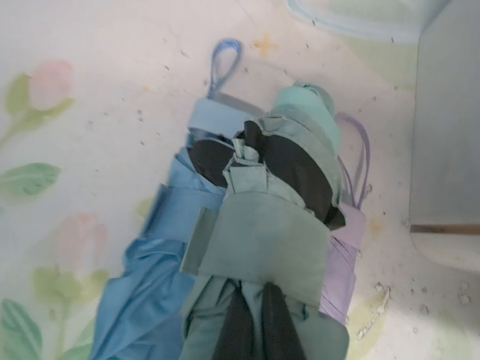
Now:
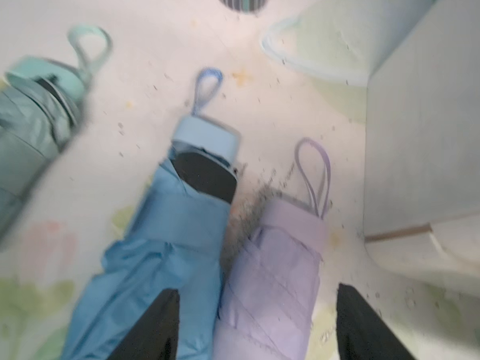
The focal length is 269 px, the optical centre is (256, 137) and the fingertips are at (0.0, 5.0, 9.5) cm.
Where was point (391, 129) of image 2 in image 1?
[448, 99]
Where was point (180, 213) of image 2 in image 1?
[197, 210]
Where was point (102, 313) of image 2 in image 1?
[120, 316]
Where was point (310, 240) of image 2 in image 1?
[344, 235]
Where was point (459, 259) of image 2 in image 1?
out of view
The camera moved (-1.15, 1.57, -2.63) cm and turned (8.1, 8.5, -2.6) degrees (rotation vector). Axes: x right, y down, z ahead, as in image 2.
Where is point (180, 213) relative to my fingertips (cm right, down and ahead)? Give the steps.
Same point in image 1: (197, 210)
Lens distortion: small
With the camera's turn undone = (197, 210) rotated by (-8.1, -8.5, 2.6) degrees = (145, 253)
Disparity in y = 253 - 213 = 40 px
Pixels from centre = 253 - 137 = 116 px
Depth = (focal length * move down - pixels from centre * move ahead) / disparity = (269 * 1.57 - 116 * (-2.63)) / 40 = (422.33 - (-305.08)) / 40 = 727.41 / 40 = 18.2 cm
Right of the camera ~ -5.1 cm
Down from the camera ~ 4.8 cm
Offset = (right, down, depth) - fingertips = (-5.1, 4.8, 18.2) - (0.0, 5.0, 9.5) = (-5.1, -0.2, 8.7) cm
If I closed now, would that point be between the fingertips? no
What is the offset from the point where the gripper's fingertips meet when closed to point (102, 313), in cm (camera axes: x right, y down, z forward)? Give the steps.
Same point in image 1: (120, 316)
Lens distortion: small
With the camera's turn undone = (120, 316) rotated by (-8.1, -8.5, 2.6) degrees = (33, 392)
Disparity in y = 392 - 313 = 79 px
Pixels from centre = 392 - 137 = 255 px
Depth = (focal length * move down - pixels from centre * move ahead) / disparity = (269 * 1.57 - 255 * (-2.63)) / 79 = (422.33 - (-670.65)) / 79 = 1092.98 / 79 = 13.8 cm
Right of the camera ~ -7.9 cm
Down from the camera ~ 8.4 cm
Offset = (right, down, depth) - fingertips = (-7.9, 8.4, 13.8) - (0.0, 5.0, 9.5) = (-7.9, 3.4, 4.3) cm
If I closed now, would that point be between the fingertips? no
